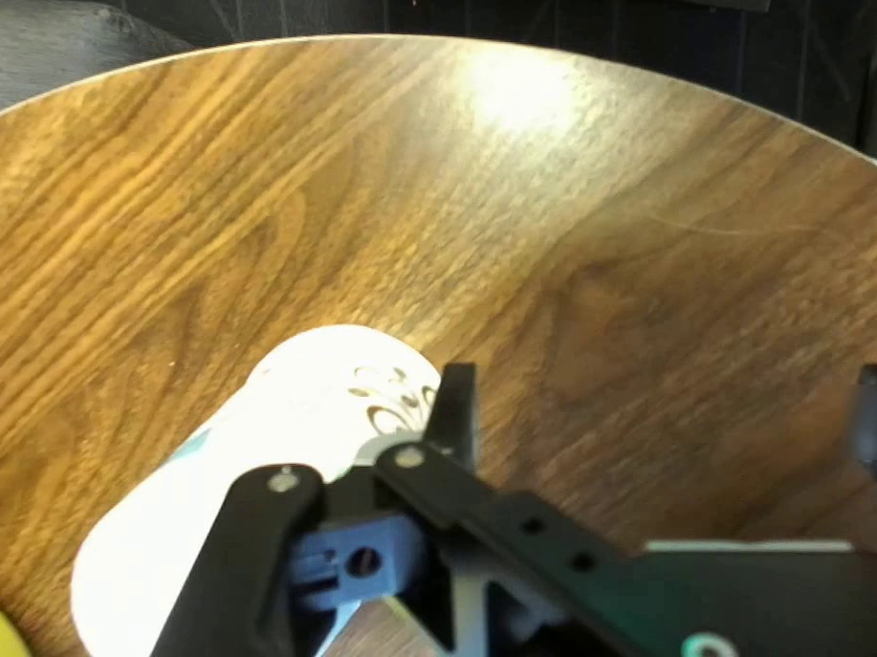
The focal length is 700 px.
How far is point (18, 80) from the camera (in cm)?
91.3
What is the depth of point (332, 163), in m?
0.254
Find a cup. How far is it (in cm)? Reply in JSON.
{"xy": [340, 387], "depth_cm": 22.2}
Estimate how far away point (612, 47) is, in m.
1.199
